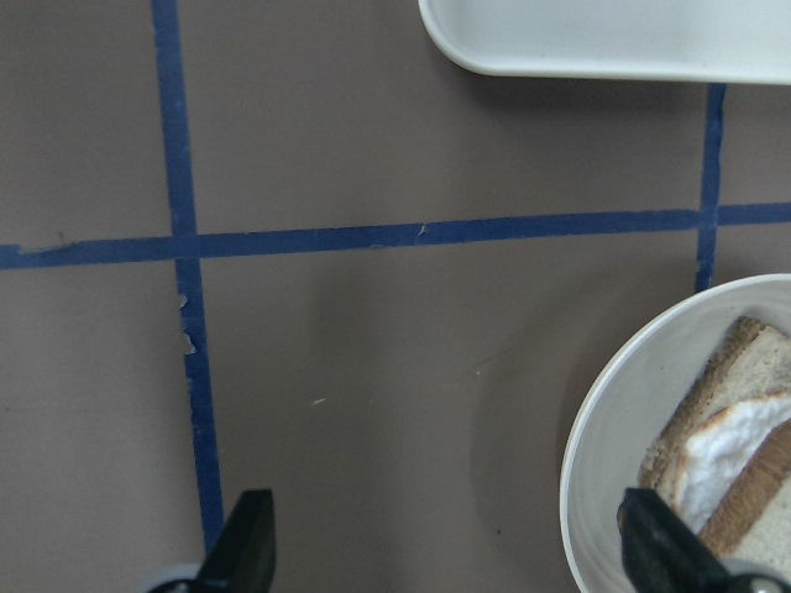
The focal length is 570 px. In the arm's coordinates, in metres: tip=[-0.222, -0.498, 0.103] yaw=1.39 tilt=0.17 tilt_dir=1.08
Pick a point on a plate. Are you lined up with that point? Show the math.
Plate: at (640, 386)
Where the gripper would land: (390, 386)
Error right in the image ≈ 0.121 m
Error up in the image ≈ -0.006 m
Image right, in the arm's axes = (cos(yaw), sin(yaw)) = (cos(1.39), sin(1.39)) = (0.180, 0.984)
Image up, in the arm's axes = (-sin(yaw), cos(yaw)) = (-0.984, 0.180)
Move = error right · image right + error up · image up = 0.121 · (0.180, 0.984) + (-0.006) · (-0.984, 0.180) = (0.028, 0.118) m
Target = tip + move = (-0.222, -0.498) + (0.028, 0.118) = (-0.194, -0.380) m
Length of the move = √(0.028² + 0.118²) = 0.121 m
Lined up (within 0.02 m)? 0.121 ≥ 0.02, so no
